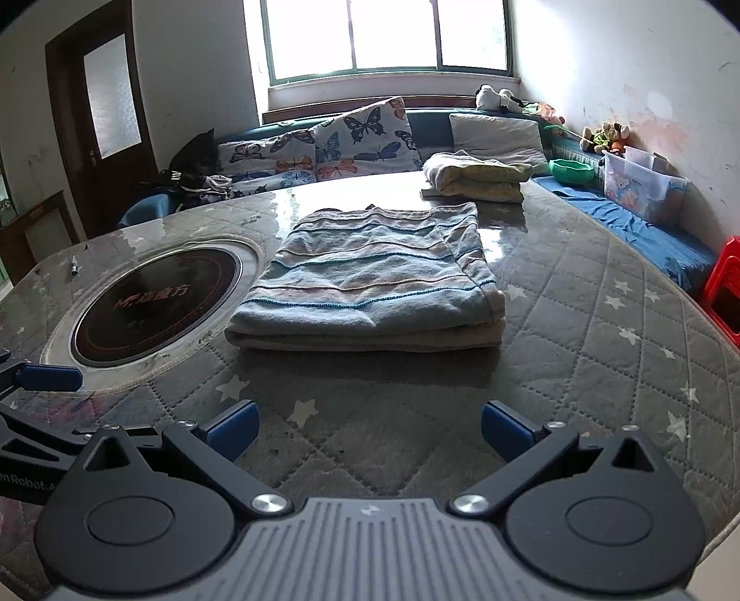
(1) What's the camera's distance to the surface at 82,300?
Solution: 36.0 cm.
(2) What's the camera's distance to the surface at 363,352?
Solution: 24.0 cm.
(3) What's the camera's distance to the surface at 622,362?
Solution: 20.2 cm.
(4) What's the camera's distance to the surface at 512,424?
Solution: 10.5 cm.
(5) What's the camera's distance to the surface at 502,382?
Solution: 20.5 cm.
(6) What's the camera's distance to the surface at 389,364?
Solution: 22.8 cm.
